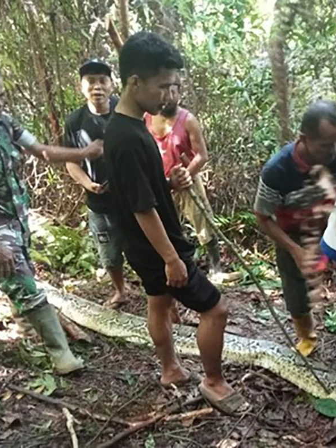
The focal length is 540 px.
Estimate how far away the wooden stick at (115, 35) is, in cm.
432.4
